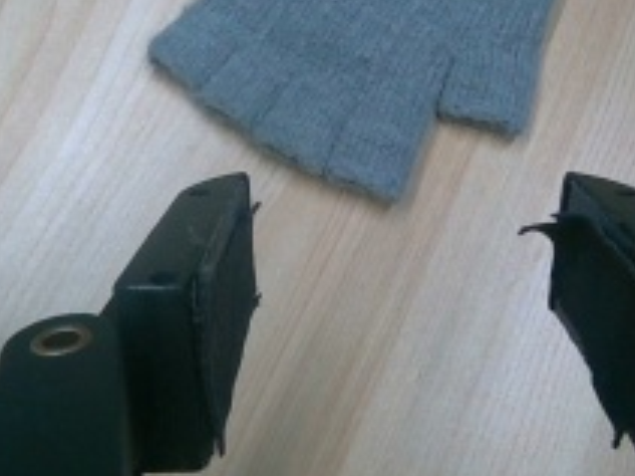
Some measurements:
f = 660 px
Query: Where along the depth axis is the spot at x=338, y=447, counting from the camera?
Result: 178mm
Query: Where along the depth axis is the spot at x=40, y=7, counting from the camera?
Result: 220mm
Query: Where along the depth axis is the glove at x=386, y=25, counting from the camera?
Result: 217mm
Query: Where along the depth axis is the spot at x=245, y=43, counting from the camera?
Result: 213mm
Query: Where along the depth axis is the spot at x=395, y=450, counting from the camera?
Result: 178mm
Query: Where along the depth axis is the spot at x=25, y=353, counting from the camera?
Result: 75mm
